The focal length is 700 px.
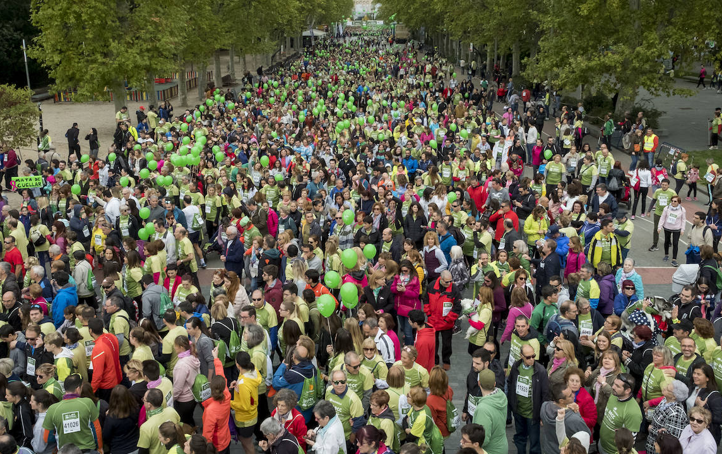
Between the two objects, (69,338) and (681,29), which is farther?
(681,29)

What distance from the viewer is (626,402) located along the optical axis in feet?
21.0

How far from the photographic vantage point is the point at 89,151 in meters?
28.7

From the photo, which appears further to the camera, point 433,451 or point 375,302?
point 375,302

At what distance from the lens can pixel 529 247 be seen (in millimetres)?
12320

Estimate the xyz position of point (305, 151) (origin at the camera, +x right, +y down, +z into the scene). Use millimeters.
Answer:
(-1422, -1928, 17973)

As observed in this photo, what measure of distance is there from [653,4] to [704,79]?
22.3 m

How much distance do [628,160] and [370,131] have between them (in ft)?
32.3

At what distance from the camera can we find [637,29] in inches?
1032

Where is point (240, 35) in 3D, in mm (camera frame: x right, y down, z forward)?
(-7279, -11539, 42144)

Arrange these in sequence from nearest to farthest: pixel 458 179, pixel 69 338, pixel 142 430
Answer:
pixel 142 430 → pixel 69 338 → pixel 458 179

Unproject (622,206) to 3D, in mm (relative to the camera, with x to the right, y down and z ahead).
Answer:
(5965, -458, 16085)

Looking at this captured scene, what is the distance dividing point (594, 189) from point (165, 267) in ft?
32.8

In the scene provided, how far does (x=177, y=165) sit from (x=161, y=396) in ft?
33.6

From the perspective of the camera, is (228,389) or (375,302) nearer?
(228,389)

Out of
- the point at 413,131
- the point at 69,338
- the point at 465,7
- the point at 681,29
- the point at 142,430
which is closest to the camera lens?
the point at 142,430

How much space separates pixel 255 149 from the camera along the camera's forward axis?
17.9 metres

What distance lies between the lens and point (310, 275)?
8.95m

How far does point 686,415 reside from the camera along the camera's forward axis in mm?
6405

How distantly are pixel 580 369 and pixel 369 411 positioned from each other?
259 cm

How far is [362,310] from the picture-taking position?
8.13 metres

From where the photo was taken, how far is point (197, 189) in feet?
43.8

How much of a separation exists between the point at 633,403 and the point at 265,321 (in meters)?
4.14
